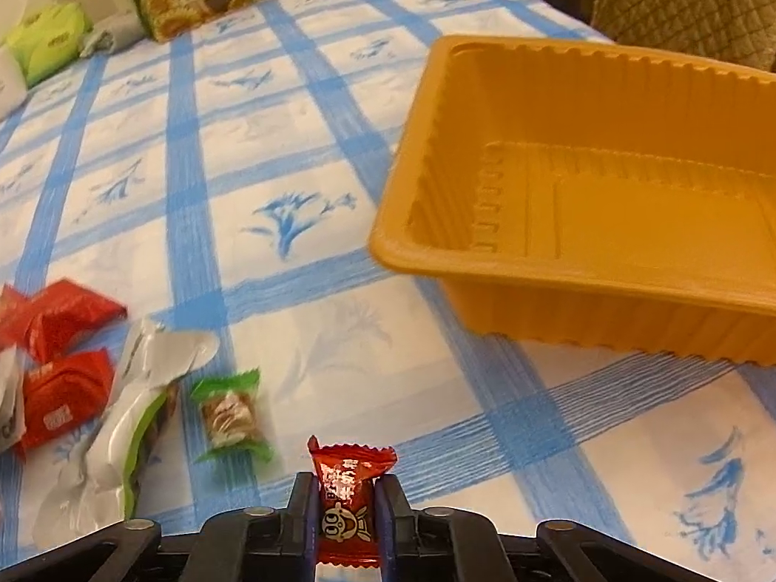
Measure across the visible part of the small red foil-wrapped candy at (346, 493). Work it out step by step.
Real size ≈ 2.9 cm
Endpoints: (336, 566), (354, 444)
Apparent size = sqrt((354 - 336)^2 + (566 - 444)^2) = 123 px
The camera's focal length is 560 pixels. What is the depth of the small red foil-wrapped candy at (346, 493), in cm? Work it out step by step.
Depth = focal length * real size / apparent size = 560 * 2.9 / 123 = 13.2 cm
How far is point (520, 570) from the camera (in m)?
0.082
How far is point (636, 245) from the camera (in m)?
0.256
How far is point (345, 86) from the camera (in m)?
0.410
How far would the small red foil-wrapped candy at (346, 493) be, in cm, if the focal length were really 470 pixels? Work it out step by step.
Depth = focal length * real size / apparent size = 470 * 2.9 / 123 = 11.1 cm
